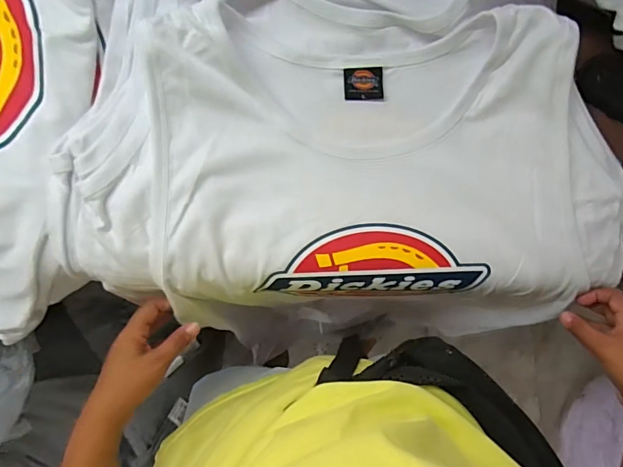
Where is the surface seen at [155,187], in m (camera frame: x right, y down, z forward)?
(-0.141, -0.041, 0.411)

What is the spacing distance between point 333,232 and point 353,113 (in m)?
0.13

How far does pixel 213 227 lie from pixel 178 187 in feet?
0.16

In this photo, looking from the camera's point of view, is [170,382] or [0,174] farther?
[170,382]

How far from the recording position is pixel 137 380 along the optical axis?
1.361 feet

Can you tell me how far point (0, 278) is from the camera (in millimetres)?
420

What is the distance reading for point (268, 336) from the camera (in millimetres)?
802

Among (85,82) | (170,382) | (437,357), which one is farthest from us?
(170,382)

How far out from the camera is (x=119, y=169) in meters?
0.41

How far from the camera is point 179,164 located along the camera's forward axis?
0.42 m

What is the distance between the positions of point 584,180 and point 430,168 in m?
0.16

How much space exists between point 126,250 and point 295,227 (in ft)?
0.51

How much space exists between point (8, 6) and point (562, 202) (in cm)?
55.9

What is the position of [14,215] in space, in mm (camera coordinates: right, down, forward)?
(-256, -14, 402)

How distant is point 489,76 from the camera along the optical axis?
43.1 cm

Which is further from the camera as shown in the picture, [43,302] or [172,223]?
[43,302]

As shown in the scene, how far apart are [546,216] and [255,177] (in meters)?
0.30

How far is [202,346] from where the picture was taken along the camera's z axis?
70.7cm

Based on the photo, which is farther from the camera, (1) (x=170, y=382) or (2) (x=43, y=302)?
(1) (x=170, y=382)

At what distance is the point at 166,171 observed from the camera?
413mm

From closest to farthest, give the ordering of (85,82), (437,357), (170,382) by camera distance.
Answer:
(437,357), (85,82), (170,382)

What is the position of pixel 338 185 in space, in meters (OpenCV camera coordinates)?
(0.030, -0.048, 0.442)

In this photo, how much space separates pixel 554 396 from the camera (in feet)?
4.12
